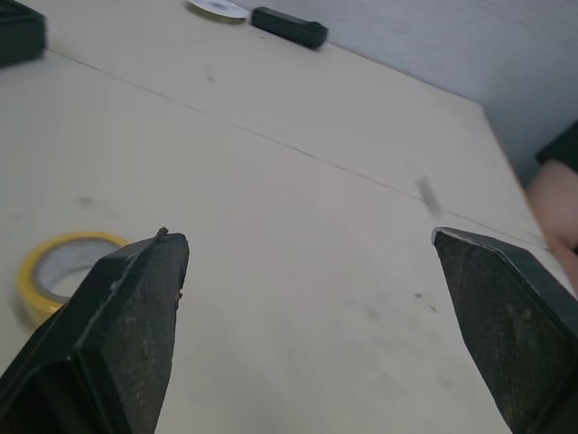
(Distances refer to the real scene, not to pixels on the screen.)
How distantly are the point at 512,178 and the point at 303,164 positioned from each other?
0.296 metres

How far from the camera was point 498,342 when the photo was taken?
0.071 m

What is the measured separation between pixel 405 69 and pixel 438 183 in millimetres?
384

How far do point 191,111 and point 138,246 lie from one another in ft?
0.883

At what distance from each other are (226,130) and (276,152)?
0.049 metres

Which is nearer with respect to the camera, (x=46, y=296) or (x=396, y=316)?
(x=46, y=296)

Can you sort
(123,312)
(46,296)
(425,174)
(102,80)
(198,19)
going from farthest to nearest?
(198,19)
(425,174)
(102,80)
(46,296)
(123,312)

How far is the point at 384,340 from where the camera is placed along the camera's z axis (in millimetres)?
193

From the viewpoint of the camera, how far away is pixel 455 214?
325mm

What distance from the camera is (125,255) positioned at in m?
0.073

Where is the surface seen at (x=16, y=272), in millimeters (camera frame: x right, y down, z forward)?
(-127, 28, 164)

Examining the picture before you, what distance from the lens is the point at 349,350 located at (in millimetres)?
183

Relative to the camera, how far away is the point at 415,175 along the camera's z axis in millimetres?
359

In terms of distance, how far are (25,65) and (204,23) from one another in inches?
11.75

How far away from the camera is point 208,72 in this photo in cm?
39.5

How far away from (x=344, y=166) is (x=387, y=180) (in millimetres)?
44

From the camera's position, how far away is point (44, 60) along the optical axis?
31.0 centimetres

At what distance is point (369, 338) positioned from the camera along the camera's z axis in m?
0.192

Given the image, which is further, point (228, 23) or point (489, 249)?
point (228, 23)

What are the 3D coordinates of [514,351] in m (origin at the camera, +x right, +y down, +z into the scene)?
(0.043, 0.026, 0.066)

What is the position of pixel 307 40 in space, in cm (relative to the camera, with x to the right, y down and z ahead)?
(3.2, -28.6, 58.1)

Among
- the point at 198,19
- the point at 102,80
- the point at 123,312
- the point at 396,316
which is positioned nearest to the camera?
the point at 123,312

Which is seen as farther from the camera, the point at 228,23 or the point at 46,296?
the point at 228,23
